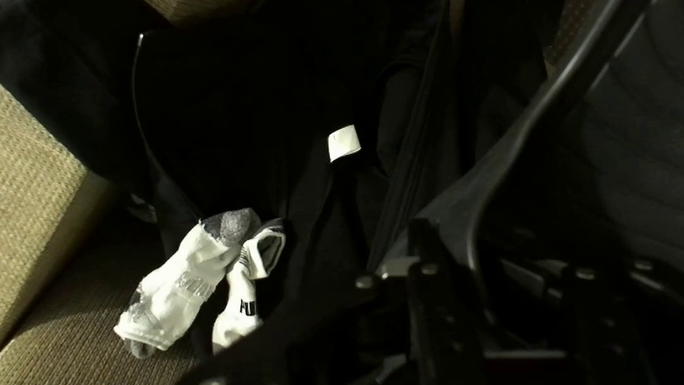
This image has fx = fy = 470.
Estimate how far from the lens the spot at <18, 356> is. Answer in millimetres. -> ~473 millimetres
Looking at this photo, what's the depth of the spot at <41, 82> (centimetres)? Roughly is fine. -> ~37 centimetres
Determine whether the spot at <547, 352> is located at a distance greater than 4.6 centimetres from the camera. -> yes
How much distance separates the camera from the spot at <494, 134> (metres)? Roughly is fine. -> ~0.53 metres
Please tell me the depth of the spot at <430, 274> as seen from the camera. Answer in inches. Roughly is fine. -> ~5 inches
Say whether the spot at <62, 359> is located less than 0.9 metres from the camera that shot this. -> yes
